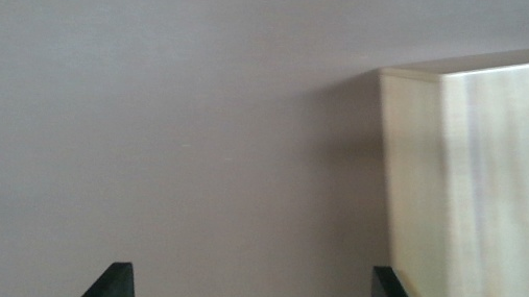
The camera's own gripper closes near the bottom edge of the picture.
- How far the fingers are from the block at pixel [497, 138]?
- 0.36 m
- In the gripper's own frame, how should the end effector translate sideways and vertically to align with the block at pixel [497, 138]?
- 0.24 m to the right, 0.04 m up
